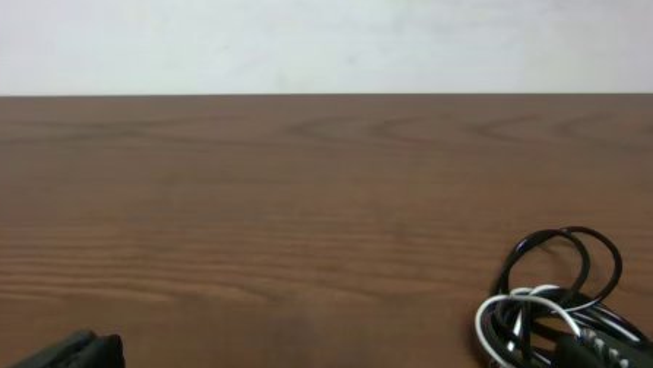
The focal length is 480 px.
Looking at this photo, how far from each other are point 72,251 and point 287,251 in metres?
0.160

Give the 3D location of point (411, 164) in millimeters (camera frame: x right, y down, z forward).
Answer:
(81, -19, 450)

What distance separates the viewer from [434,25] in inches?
21.32

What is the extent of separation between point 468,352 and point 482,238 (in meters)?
0.108

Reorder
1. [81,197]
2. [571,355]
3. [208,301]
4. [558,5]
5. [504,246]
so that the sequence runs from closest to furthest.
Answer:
[571,355] < [208,301] < [504,246] < [81,197] < [558,5]

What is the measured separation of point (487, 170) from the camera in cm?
43.9

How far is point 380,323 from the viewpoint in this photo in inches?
11.59

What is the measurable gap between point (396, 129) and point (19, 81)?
46.0 centimetres

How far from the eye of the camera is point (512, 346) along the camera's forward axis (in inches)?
9.58

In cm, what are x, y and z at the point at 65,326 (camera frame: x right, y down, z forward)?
(-16.3, 8.9, 29.8)

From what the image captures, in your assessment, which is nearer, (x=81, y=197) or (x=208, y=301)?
(x=208, y=301)

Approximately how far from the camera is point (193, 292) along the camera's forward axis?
0.319m

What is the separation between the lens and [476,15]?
535mm

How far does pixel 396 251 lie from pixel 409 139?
0.576ft

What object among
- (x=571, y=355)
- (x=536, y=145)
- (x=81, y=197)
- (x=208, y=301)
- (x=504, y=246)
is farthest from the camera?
(x=536, y=145)

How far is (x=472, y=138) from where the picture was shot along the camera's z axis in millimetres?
492

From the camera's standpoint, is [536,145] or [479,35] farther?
[479,35]

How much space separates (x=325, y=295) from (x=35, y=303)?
19.1cm

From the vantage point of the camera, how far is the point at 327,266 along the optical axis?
338 mm

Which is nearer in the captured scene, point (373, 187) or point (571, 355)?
point (571, 355)

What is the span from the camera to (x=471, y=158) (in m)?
0.458

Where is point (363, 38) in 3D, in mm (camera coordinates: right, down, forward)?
(43, -168, 551)

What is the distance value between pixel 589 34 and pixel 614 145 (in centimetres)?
15.3
